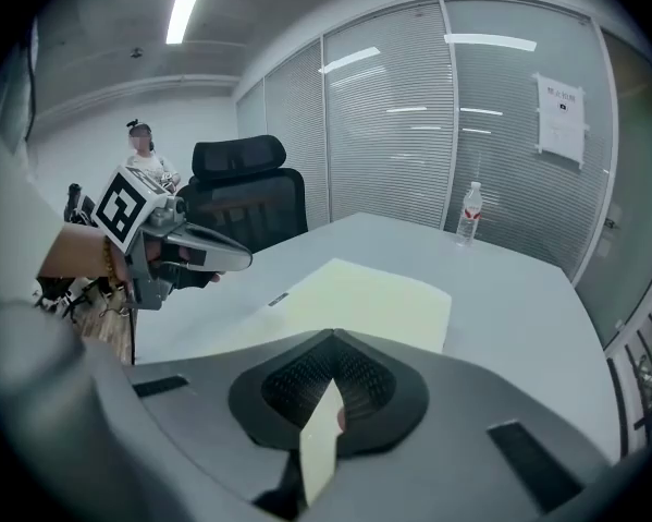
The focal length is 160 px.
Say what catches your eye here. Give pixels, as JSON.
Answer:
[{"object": "water bottle", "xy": [469, 213]}]

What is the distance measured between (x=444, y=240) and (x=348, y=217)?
0.445 m

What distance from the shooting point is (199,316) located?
286 mm

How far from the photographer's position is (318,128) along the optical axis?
1247mm

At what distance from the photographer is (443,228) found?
95.2 centimetres

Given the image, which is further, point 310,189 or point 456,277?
point 310,189

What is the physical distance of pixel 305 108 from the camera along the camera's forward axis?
48.22 inches

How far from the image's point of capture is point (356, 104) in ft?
3.083

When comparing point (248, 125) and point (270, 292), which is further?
point (248, 125)

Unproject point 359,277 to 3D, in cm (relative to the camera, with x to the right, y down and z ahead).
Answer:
(6.6, 3.2, 31.7)

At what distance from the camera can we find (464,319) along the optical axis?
0.240m

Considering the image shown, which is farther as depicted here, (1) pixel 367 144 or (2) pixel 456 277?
(1) pixel 367 144

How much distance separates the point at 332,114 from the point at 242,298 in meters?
1.541

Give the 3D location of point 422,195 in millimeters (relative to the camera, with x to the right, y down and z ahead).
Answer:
(657, -442, 965)

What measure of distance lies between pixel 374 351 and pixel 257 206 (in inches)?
25.35

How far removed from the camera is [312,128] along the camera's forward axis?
4.200 feet

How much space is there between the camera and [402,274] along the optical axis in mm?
382

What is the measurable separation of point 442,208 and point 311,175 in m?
1.227
